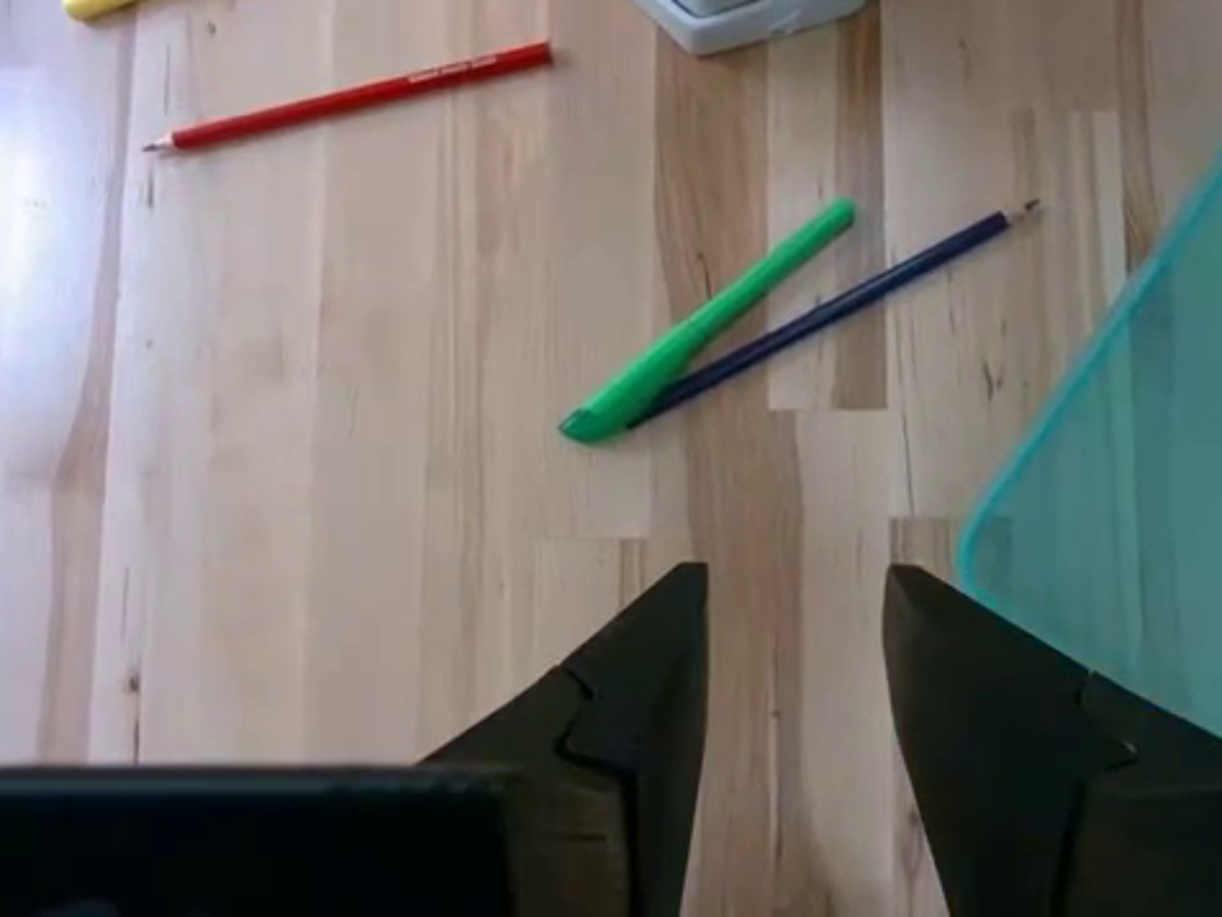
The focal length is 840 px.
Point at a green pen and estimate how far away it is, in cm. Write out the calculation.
Position in the image: (617, 404)
Opposite edges: (576, 440), (850, 204)
Size in pixels = √((850 - 576)² + (440 - 204)²) = 362 px
True size ≈ 13.5 cm
Distance = focal length · true size / size in pixels = 840 · 13.5 / 362 = 31.3 cm
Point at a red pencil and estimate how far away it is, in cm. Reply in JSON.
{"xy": [527, 57], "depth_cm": 32.8}
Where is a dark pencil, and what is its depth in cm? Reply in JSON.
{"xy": [981, 232], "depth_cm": 30.7}
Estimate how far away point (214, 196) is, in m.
0.336
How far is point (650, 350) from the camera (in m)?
0.309
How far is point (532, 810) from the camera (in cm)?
3.6
